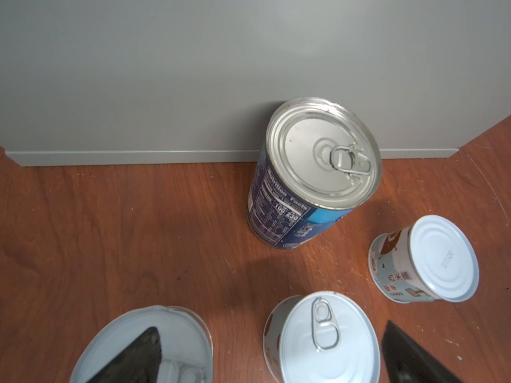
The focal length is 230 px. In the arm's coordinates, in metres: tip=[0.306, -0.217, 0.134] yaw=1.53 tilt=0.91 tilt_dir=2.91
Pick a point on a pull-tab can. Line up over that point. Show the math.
Pull-tab can: pixel (186, 369)
Spot straight below the gripper: (237, 327)
Error right in the image ~ -0.036 m
Error up in the image ~ -0.018 m
Image right, in the arm's axes = (cos(yaw), sin(yaw)) = (cos(1.53), sin(1.53)) = (0.041, 0.999)
Image up, in the arm's axes = (-sin(yaw), cos(yaw)) = (-0.999, 0.041)
Move = error right * image right + error up * image up = -0.036 * (0.041, 0.999) + (-0.018) * (-0.999, 0.041) = (0.017, -0.037) m
New position = tip + move = (0.306, -0.217) + (0.017, -0.037) = (0.323, -0.254) m
Length of the move = sqrt(0.017**2 + (-0.037)**2) = 0.041 m
Lined up to begin with (within 0.02 m)? 0.041 >= 0.02, so no
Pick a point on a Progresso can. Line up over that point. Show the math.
Progresso can: pixel (319, 168)
Spot straight below the gripper: (237, 327)
Error right in the image ~ 0.038 m
Error up in the image ~ 0.095 m
Image right, in the arm's axes = (cos(yaw), sin(yaw)) = (cos(1.53), sin(1.53)) = (0.041, 0.999)
Image up, in the arm's axes = (-sin(yaw), cos(yaw)) = (-0.999, 0.041)
Move = error right * image right + error up * image up = 0.038 * (0.041, 0.999) + 0.095 * (-0.999, 0.041) = (-0.093, 0.042) m
New position = tip + move = (0.306, -0.217) + (-0.093, 0.042) = (0.213, -0.175) m
Length of the move = sqrt((-0.093)**2 + 0.042**2) = 0.102 m
Lined up to begin with (within 0.02 m)? 0.102 >= 0.02, so no
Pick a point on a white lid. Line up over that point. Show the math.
White lid: pixel (443, 255)
Spot straight below the gripper: (237, 327)
Error right in the image ~ 0.183 m
Error up in the image ~ 0.057 m
Image right, in the arm's axes = (cos(yaw), sin(yaw)) = (cos(1.53), sin(1.53)) = (0.041, 0.999)
Image up, in the arm's axes = (-sin(yaw), cos(yaw)) = (-0.999, 0.041)
Move = error right * image right + error up * image up = 0.183 * (0.041, 0.999) + 0.057 * (-0.999, 0.041) = (-0.049, 0.185) m
New position = tip + move = (0.306, -0.217) + (-0.049, 0.185) = (0.257, -0.032) m
Length of the move = sqrt((-0.049)**2 + 0.185**2) = 0.191 m
Lined up to begin with (within 0.02 m)? 0.191 >= 0.02, so no
